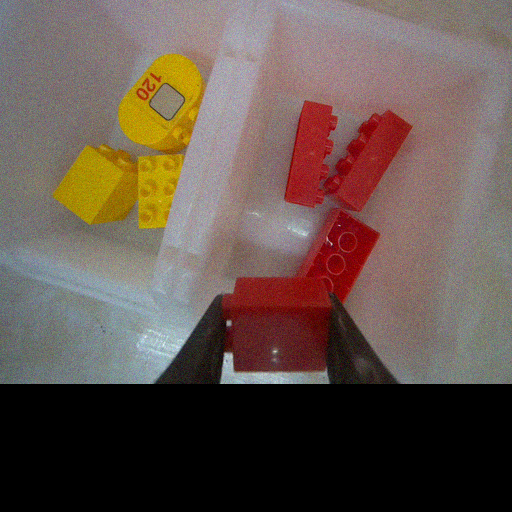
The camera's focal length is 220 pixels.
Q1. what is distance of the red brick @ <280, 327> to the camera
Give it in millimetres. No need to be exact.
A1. 82 millimeters

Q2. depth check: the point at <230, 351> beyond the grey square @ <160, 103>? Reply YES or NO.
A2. NO

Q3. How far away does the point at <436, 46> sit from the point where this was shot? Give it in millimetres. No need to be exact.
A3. 89 millimeters

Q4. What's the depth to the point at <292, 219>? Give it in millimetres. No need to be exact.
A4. 166 millimeters

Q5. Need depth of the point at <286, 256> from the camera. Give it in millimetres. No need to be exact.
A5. 165 millimeters

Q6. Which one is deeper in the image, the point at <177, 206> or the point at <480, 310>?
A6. the point at <480, 310>

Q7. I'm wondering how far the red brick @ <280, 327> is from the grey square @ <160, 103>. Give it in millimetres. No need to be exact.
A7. 140 millimeters

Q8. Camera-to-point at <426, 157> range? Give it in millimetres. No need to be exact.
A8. 115 millimeters

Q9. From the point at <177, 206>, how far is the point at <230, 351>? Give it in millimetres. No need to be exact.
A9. 60 millimeters

